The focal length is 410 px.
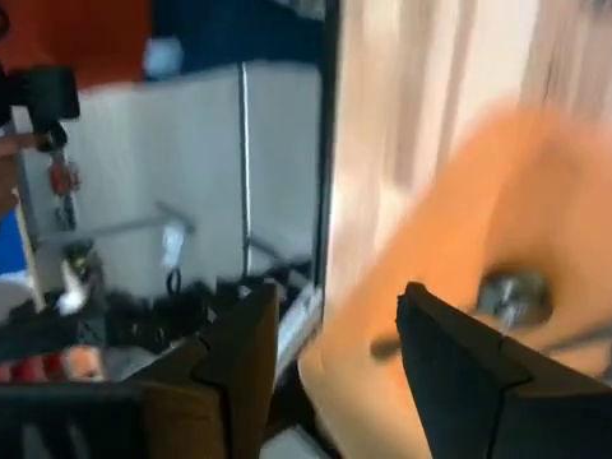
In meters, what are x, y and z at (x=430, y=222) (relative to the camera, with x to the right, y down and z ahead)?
(0.083, -0.005, 0.278)

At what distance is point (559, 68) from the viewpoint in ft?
0.66

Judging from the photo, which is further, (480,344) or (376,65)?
(376,65)

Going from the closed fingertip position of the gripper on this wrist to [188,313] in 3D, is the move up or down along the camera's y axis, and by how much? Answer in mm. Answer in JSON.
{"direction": "down", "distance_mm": 96}

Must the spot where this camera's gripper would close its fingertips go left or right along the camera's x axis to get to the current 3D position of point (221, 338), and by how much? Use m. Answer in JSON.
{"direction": "left", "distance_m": 0.024}

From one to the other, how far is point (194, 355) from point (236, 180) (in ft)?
7.01

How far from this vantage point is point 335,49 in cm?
31.3

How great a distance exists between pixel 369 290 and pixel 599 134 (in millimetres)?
190

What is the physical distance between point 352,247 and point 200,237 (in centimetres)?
237.9

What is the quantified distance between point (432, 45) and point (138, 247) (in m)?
3.38

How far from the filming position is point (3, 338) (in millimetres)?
460

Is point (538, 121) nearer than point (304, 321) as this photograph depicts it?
Yes

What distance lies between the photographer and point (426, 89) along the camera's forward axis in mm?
259

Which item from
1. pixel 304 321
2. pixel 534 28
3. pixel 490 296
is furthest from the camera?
pixel 304 321

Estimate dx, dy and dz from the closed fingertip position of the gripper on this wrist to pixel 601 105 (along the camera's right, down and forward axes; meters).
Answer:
(0.126, -0.076, 0.081)

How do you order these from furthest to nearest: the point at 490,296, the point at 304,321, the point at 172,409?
the point at 304,321, the point at 490,296, the point at 172,409

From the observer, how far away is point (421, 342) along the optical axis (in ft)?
0.31

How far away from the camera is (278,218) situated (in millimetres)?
1855

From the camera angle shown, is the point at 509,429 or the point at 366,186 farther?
the point at 366,186

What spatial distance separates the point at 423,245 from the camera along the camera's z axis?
285mm

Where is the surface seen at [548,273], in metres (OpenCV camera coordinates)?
(0.130, 0.024, 0.222)

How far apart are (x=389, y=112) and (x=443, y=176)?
0.195ft

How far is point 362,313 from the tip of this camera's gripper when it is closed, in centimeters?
24.3

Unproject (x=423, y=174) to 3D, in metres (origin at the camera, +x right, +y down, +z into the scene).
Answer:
(0.078, -0.037, 0.274)

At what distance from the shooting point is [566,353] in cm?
22.3

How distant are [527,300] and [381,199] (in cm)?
12.0

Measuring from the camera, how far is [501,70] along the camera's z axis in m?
0.22
